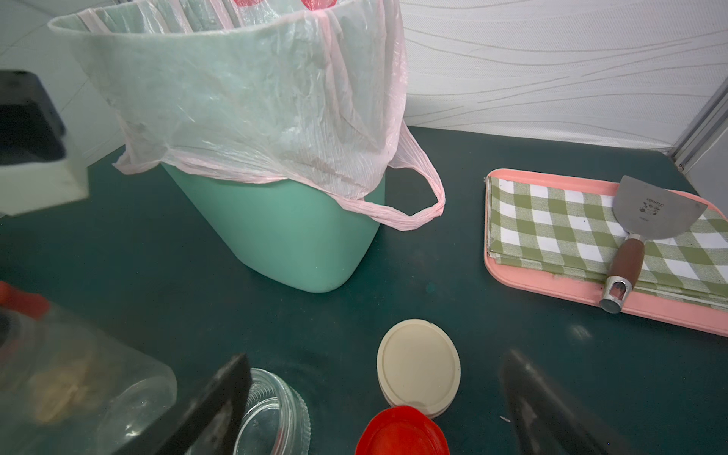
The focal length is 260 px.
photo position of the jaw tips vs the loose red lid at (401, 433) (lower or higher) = higher
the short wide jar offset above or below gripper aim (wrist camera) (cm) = down 17
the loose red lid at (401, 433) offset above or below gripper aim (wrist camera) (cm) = down 15
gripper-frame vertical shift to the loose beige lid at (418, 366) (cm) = down 14
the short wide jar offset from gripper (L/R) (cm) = left 10
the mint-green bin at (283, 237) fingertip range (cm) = 18
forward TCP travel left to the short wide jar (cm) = 7
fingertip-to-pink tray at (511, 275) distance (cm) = 28
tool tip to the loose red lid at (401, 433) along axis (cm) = 5
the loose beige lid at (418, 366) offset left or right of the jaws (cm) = right 4
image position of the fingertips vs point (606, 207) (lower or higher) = lower
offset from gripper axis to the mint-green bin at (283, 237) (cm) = left 9, then down 4
